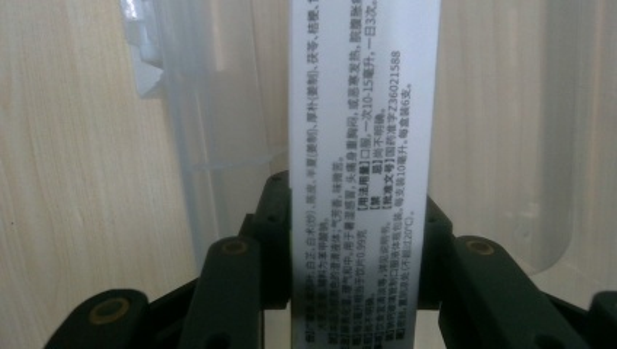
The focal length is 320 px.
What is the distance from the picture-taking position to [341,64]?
0.067 meters

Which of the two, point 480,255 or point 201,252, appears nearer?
point 480,255

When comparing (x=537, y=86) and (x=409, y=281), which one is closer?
(x=409, y=281)

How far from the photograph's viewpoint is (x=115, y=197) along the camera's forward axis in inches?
7.73

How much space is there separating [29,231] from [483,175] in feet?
0.942

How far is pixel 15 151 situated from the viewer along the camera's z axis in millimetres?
192

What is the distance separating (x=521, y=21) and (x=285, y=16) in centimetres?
13.0

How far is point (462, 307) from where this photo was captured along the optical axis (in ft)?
0.205

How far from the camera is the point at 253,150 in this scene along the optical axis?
7.43 inches

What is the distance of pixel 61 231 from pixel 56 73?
0.098m

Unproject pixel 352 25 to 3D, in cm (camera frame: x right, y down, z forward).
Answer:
(0.9, -3.1, 6.5)

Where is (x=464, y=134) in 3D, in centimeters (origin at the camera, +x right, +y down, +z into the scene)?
(9.3, -2.4, 18.6)

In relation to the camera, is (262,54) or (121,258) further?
(121,258)

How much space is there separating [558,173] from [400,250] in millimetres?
175

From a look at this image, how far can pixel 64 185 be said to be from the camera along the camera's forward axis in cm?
19.5

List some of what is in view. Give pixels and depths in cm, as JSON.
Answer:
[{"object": "box wall", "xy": [204, 146], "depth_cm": 18.9}]

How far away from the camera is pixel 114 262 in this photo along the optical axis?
20.4 cm

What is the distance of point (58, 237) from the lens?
0.201 m
